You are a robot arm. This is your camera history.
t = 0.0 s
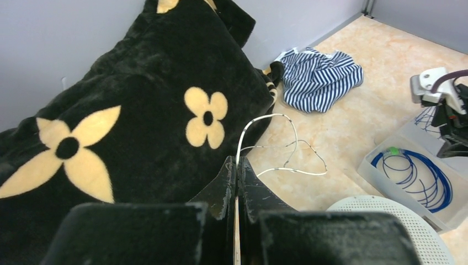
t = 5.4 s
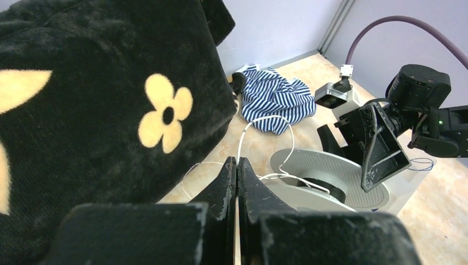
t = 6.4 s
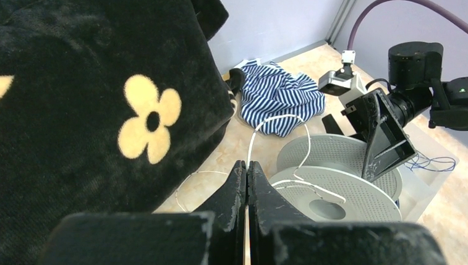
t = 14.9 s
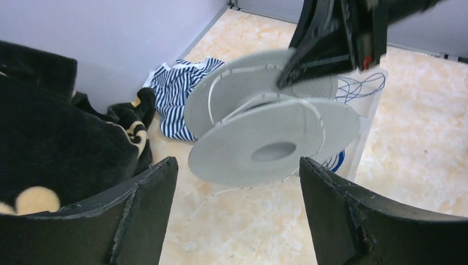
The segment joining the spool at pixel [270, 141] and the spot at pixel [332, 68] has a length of ten centimetres.
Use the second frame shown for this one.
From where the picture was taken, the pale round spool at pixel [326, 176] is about thirty-five centimetres away.
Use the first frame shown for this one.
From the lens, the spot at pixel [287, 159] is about fifty-five centimetres away.
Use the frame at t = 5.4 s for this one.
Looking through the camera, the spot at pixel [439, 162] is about sixty-eight centimetres away.
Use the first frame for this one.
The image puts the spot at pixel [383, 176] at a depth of forty-five centimetres.
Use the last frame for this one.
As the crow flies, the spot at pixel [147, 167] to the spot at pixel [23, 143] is twenty-one centimetres.
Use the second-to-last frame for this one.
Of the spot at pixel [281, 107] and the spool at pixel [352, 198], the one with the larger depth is the spot at pixel [281, 107].
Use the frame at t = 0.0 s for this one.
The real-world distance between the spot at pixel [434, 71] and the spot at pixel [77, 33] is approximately fifty-seven centimetres.
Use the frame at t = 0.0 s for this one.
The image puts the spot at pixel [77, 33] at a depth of thirty-nine centimetres.
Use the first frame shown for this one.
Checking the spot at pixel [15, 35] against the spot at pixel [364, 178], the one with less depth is the spot at pixel [15, 35].
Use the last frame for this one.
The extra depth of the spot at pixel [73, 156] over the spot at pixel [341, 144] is five centimetres.
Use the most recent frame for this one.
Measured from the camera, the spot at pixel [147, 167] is forty-eight centimetres away.
